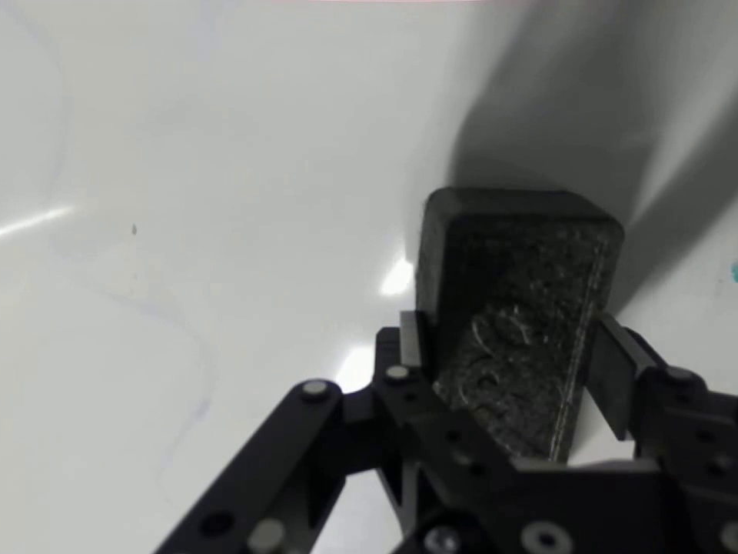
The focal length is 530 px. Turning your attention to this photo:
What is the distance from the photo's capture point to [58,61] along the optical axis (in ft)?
0.57

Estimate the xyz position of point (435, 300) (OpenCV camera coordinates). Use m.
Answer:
(0.019, 0.007, 0.145)

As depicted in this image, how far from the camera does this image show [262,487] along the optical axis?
0.09 m

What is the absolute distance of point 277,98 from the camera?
0.561 feet

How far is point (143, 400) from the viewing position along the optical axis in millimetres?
225

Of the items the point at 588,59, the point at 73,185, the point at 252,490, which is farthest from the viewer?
the point at 73,185

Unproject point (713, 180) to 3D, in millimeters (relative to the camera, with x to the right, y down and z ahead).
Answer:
(113, -32, 165)

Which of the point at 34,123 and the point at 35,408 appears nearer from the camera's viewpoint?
the point at 34,123

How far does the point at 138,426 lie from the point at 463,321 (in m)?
0.16

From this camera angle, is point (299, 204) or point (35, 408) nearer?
point (299, 204)

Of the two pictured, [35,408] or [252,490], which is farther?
[35,408]

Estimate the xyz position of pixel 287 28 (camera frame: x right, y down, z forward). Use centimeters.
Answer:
(-2.4, -7.6, 16.2)

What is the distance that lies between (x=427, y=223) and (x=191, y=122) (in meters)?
0.09

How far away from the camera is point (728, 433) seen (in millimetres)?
94

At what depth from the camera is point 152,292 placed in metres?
0.20

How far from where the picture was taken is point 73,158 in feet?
0.62

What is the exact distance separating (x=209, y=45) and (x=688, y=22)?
14.3cm

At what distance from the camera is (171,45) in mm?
169

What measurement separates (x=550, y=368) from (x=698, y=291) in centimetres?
7.5

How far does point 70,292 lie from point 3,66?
8.0cm

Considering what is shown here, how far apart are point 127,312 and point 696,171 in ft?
0.69

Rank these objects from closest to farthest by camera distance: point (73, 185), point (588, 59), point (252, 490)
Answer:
point (252, 490) → point (588, 59) → point (73, 185)

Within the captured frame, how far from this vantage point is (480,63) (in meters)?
0.16
